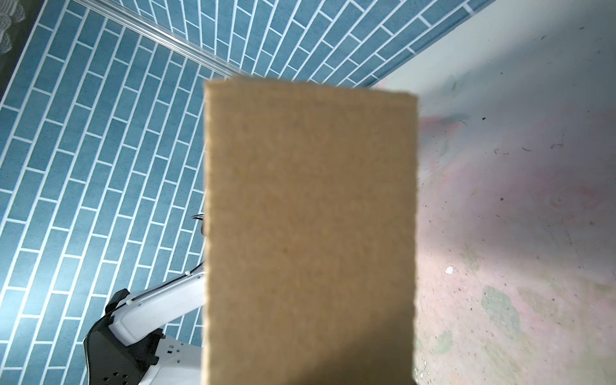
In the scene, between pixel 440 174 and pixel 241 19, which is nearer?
pixel 440 174

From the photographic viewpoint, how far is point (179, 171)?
2.311 ft

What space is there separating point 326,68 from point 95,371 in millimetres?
763

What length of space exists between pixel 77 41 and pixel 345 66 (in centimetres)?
74.3

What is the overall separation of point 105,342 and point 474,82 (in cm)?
65.3

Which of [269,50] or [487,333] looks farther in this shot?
[269,50]

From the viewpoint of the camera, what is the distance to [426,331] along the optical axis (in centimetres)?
30.8

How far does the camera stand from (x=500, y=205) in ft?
0.886

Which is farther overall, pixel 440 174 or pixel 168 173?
pixel 168 173

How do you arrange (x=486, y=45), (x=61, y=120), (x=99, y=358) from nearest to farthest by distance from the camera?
(x=99, y=358) < (x=486, y=45) < (x=61, y=120)

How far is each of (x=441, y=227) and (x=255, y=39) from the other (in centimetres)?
64.4

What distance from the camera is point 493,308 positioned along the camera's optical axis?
250mm

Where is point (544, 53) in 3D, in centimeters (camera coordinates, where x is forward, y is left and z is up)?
(27.2, -28.9, 17.5)

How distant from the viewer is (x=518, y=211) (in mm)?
252

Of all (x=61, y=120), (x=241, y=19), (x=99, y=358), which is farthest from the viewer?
(x=61, y=120)

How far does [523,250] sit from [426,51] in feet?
1.321

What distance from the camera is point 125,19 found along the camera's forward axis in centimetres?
63.3

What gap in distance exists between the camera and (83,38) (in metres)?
0.606

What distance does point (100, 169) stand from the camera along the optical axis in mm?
620

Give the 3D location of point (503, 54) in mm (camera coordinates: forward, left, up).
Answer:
(316, -276, 202)

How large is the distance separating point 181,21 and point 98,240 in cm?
63.0

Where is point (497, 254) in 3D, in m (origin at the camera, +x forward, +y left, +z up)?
(0.259, -0.220, -0.059)

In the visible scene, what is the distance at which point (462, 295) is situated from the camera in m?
0.281
